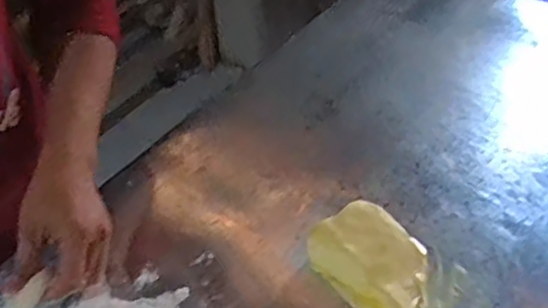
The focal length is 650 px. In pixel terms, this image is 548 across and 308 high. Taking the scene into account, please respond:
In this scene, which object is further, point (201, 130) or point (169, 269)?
point (201, 130)

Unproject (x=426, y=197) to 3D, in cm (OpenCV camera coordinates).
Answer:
(16.4, 4.7, 70.7)

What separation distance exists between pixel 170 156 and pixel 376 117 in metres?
0.270

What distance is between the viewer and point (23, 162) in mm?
723

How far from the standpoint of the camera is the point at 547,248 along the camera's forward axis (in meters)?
0.652

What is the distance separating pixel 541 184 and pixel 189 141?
0.432 m

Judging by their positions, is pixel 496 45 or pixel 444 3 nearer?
pixel 496 45

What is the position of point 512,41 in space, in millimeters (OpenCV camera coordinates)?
(335, -158, 924)

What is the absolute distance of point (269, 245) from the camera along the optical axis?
684mm

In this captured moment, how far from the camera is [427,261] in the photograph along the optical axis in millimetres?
644

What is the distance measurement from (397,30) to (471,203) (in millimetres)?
326

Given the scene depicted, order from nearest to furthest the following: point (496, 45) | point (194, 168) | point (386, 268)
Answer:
point (386, 268) → point (194, 168) → point (496, 45)

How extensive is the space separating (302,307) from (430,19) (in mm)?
524

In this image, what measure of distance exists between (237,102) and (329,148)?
0.543ft

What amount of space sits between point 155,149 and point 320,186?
0.823ft

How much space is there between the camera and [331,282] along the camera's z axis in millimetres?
638

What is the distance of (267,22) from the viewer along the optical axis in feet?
6.669

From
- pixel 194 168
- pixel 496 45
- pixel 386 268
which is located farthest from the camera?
pixel 496 45

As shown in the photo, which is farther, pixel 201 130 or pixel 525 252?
pixel 201 130

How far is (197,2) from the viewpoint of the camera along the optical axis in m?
2.378

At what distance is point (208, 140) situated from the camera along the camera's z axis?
85.2cm

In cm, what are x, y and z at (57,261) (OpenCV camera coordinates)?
(-19.2, 9.5, 57.7)

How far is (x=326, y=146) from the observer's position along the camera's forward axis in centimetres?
79.7
